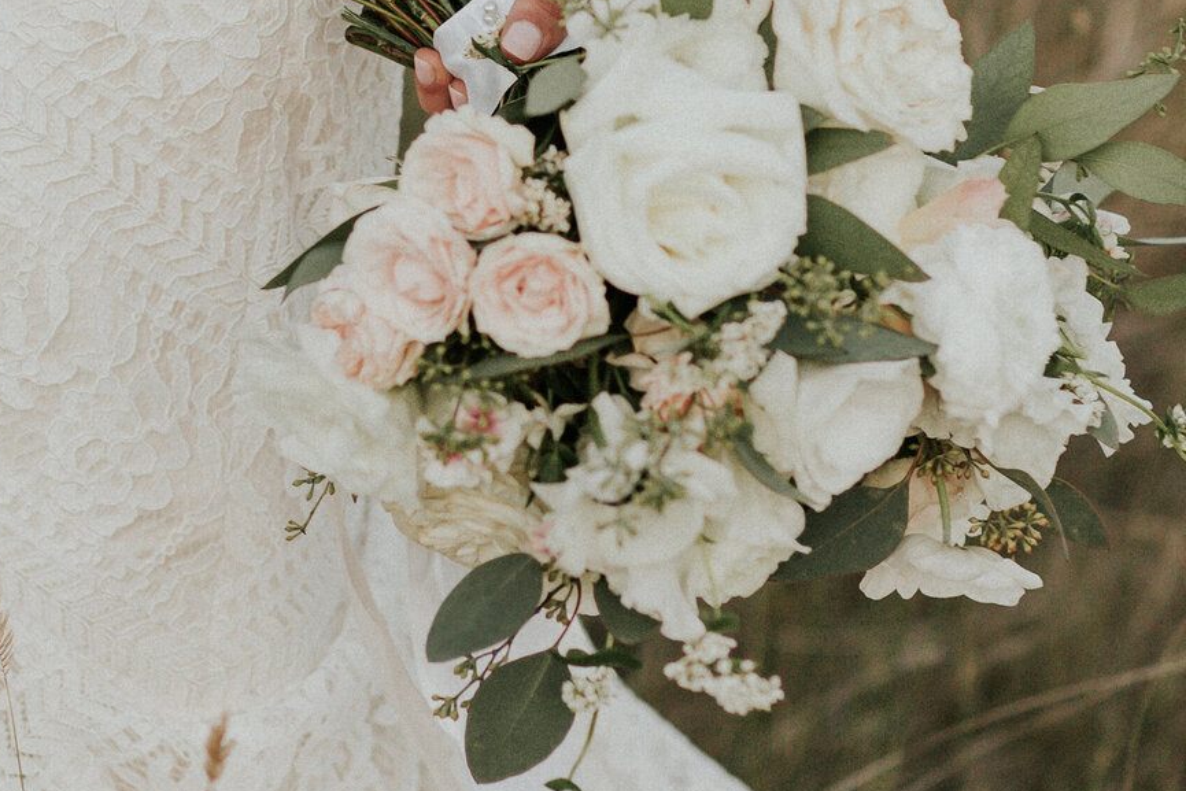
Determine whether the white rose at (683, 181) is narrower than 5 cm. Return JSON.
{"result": false}

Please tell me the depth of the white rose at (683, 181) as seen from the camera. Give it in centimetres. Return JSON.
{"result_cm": 113.5}

